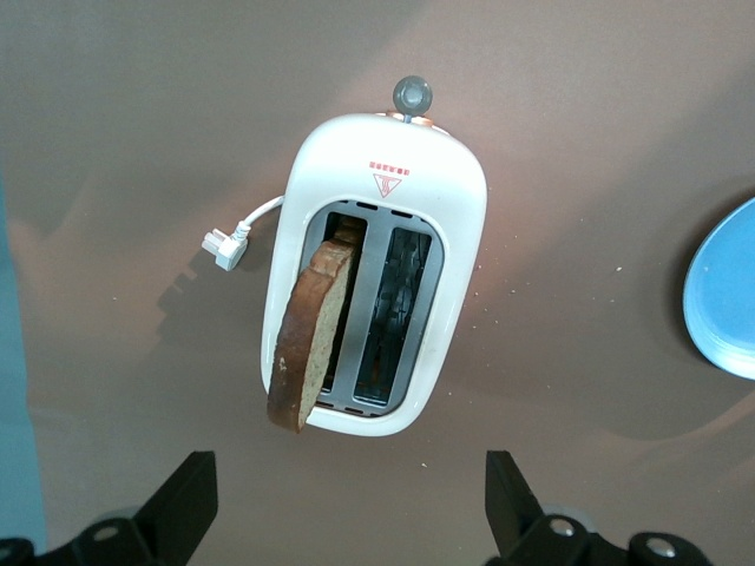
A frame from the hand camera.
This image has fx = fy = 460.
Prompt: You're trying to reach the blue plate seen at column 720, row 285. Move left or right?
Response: right

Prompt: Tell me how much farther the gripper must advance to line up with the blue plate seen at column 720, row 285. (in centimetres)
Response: 28.0 centimetres

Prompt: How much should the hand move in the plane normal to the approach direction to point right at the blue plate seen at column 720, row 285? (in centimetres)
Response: 33.8 centimetres to the right and 4.0 centimetres up

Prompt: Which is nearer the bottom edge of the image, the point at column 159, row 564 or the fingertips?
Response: the point at column 159, row 564

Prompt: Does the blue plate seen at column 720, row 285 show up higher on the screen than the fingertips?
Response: yes

